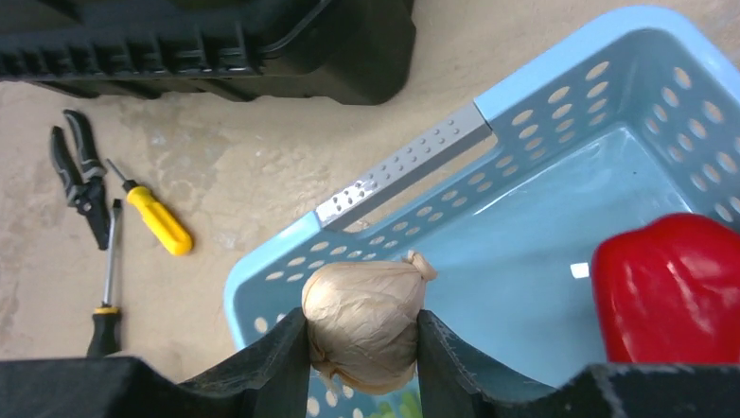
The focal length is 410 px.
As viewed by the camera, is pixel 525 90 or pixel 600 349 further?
pixel 600 349

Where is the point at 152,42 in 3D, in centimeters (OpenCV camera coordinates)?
(-10.1, -7.8, 19.1)

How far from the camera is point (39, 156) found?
0.465m

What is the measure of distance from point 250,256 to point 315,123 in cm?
13.1

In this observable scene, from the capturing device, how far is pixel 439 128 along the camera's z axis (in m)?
0.156

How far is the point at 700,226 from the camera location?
5.58 inches

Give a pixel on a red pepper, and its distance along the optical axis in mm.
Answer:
(683, 287), 137 mm

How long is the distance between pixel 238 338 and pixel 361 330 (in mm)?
89

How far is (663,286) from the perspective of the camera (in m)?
0.140

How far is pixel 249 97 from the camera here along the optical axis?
0.317m

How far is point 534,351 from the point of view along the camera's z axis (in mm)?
204

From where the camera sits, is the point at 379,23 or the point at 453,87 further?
the point at 453,87

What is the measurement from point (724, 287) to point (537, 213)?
8.9 centimetres

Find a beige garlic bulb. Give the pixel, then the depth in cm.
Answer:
[364, 310], 12.7 cm

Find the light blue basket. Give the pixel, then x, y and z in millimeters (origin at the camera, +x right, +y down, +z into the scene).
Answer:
(399, 168), at (12, -16, 161)

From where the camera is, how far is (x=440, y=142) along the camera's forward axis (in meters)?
0.155

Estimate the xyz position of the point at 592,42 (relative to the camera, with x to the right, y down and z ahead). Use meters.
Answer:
(0.075, -0.056, 0.138)

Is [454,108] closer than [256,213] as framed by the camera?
Yes

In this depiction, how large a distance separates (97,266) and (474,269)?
1.160ft

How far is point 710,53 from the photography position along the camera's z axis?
0.409 ft
